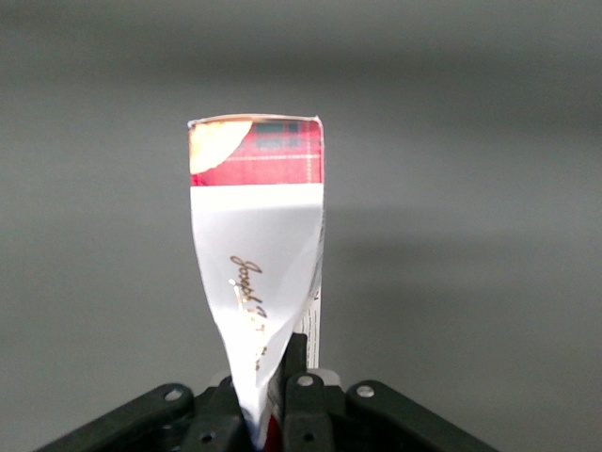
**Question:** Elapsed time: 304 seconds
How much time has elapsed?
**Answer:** 304 seconds

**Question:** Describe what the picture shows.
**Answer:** A black gripper at the bottom of the view holds a squashed white package with a red tartan end and gold lettering, against a plain grey background.

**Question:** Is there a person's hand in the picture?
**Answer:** No, there is no hand in view.

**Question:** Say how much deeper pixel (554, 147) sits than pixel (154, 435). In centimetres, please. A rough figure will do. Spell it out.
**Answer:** thirty-four centimetres

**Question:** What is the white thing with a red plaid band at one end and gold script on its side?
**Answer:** A crushed carton or packet

